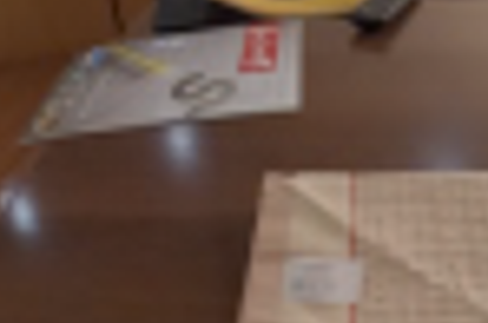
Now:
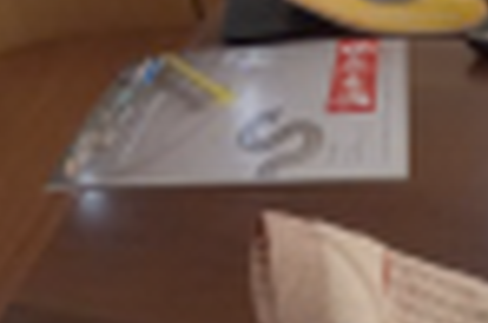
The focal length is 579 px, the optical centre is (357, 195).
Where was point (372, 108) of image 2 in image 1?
[274, 68]
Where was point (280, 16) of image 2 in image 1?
[200, 9]
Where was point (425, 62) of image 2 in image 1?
[317, 36]
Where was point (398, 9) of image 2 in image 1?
[296, 0]
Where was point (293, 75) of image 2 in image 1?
[211, 50]
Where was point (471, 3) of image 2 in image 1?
out of view
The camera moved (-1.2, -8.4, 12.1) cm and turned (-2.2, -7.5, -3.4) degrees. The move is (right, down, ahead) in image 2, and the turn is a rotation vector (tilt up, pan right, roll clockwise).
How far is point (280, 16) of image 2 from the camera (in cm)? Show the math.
Same point in image 1: (200, 9)
Lens distortion: too large to triangulate
Depth ~ 56.3 cm
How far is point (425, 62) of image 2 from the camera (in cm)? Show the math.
Same point in image 1: (317, 36)
Lens distortion: too large to triangulate
Depth ~ 50.2 cm
